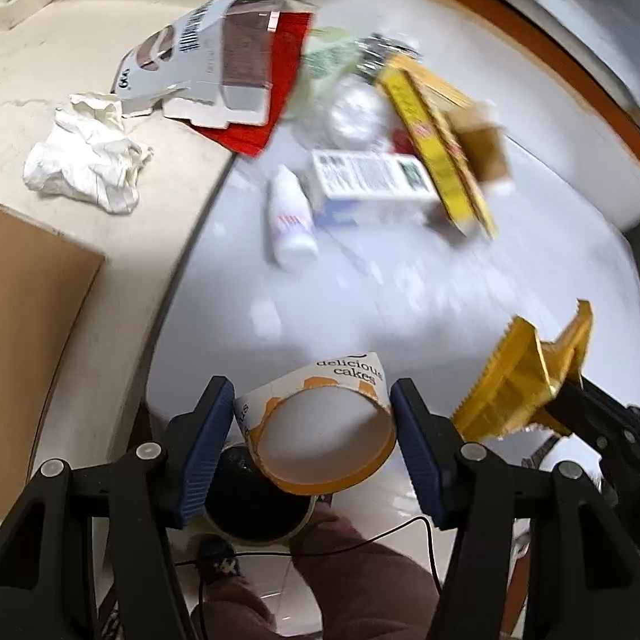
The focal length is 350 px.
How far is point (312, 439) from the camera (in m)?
0.103
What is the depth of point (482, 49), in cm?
27.6
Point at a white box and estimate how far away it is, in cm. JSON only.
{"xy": [368, 184], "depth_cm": 19.8}
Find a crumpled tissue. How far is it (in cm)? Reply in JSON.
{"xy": [86, 161], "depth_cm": 14.7}
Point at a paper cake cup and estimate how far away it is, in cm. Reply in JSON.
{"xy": [351, 373], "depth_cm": 10.3}
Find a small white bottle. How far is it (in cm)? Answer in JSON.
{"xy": [289, 223], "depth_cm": 18.5}
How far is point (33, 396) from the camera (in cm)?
12.1
